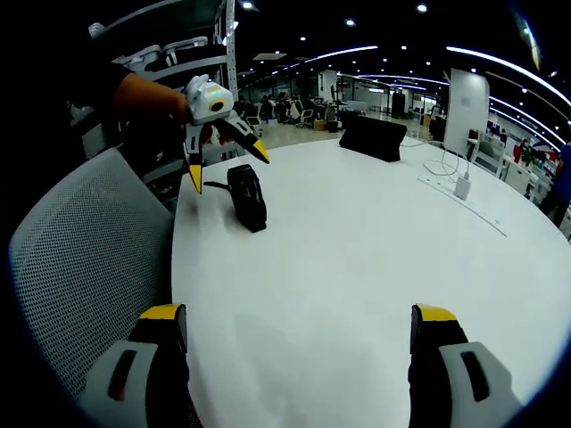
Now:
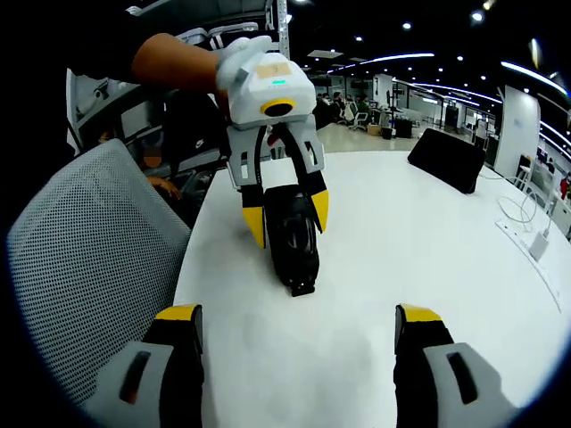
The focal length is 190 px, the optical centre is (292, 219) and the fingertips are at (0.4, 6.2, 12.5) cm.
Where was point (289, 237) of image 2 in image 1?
[245, 190]
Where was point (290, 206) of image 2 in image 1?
[243, 173]
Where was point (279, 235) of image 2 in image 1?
[239, 192]
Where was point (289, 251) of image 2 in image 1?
[246, 201]
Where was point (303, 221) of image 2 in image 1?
[252, 181]
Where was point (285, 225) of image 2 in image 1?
[242, 184]
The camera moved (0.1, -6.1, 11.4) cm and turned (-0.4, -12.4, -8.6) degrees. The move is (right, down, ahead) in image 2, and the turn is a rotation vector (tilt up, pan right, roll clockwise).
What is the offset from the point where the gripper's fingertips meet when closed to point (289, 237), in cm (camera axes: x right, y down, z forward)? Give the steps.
Same point in image 1: (245, 190)
Lens distortion: small
Corrected for the turn = (245, 190) rotated by (0.4, 12.4, 8.6) degrees = (292, 186)
Disparity in y = 186 - 237 = -51 px
Pixels from centre = 186 - 219 = -33 px
Depth = (focal length * move down - pixels from centre * move ahead) / disparity = (190 * (-6.1) - (-33) * 11.4) / (-51) = (-1159 - (-376.2)) / (-51) = -782.8 / (-51) = 15.3 cm
Right of the camera = (x - centre x) * depth / focal length = (289 - 292) * 15.3 / 190 = -0.2 cm
Down from the camera = (y - centre y) * depth / focal length = (237 - 219) * 15.3 / 190 = 1.4 cm
Offset = (right, down, depth) - fingertips = (-0.2, 1.4, 15.3) - (0.4, 6.2, 12.5) = (-0.6, -4.8, 2.8) cm
If I closed now, would that point be between the fingertips? no
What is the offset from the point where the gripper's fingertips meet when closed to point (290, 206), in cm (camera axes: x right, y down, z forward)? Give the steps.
Same point in image 1: (243, 173)
Lens distortion: too large to triangulate
Estimated depth ≈ 16.9 cm
Right of the camera = (x - centre x) * depth / focal length = (290 - 292) * 16.9 / 190 = -0.2 cm
Down from the camera = (y - centre y) * depth / focal length = (206 - 219) * 16.9 / 190 = -1.2 cm
Offset = (right, down, depth) - fingertips = (-0.2, -1.2, 16.9) - (0.4, 6.2, 12.5) = (-0.6, -7.4, 4.4) cm
If I closed now, would that point be between the fingertips? no
